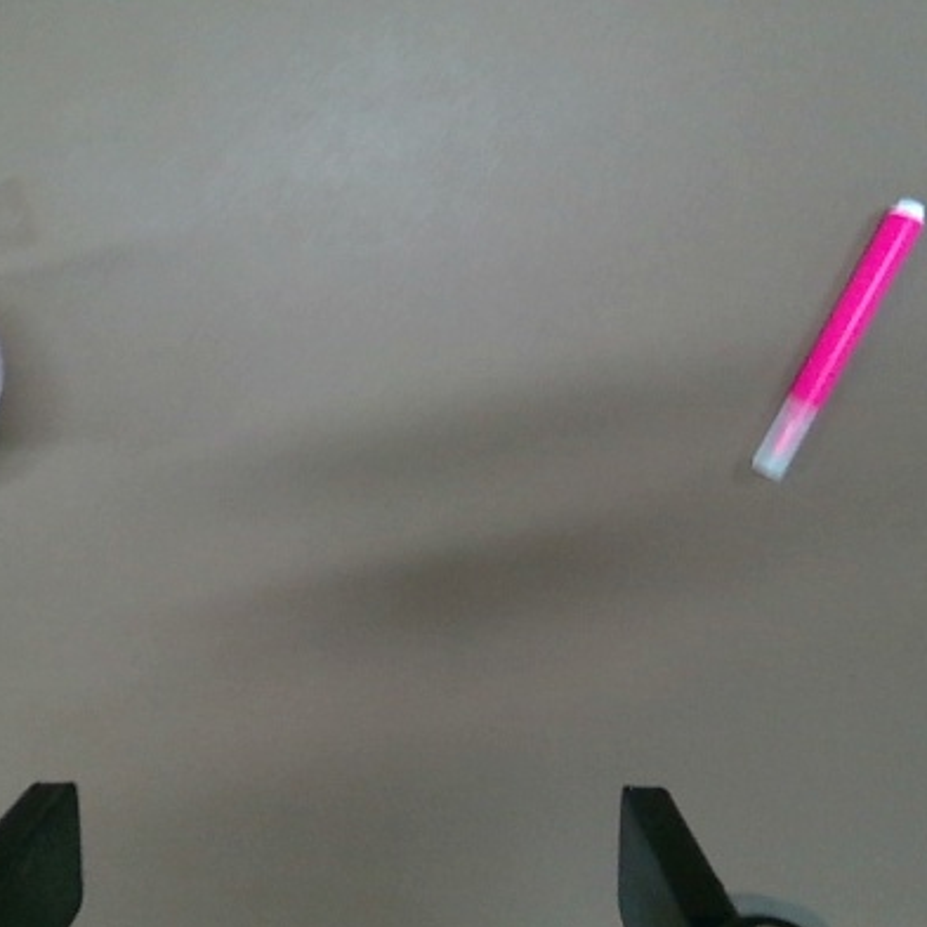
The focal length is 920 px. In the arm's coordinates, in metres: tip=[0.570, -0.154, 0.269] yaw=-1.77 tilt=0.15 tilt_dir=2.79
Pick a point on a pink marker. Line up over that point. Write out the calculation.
Pink marker: at (866, 286)
Where the gripper would land: (401, 458)
Gap right in the picture ≈ 0.206 m
Gap up in the picture ≈ 0.077 m
Picture right, in the arm's axes = (cos(yaw), sin(yaw)) = (cos(-1.77), sin(-1.77)) = (-0.198, -0.980)
Picture up, in the arm's axes = (-sin(yaw), cos(yaw)) = (0.980, -0.198)
Move = gap right × picture right + gap up × picture up = 0.206 × (-0.198, -0.980) + 0.077 × (0.980, -0.198) = (0.035, -0.217) m
New position = tip + move = (0.570, -0.154) + (0.035, -0.217) = (0.605, -0.371) m
Length of the move = √(0.035² + (-0.217)²) = 0.220 m
Lined up to begin with (within 0.02 m)? 0.220 ≥ 0.02, so no
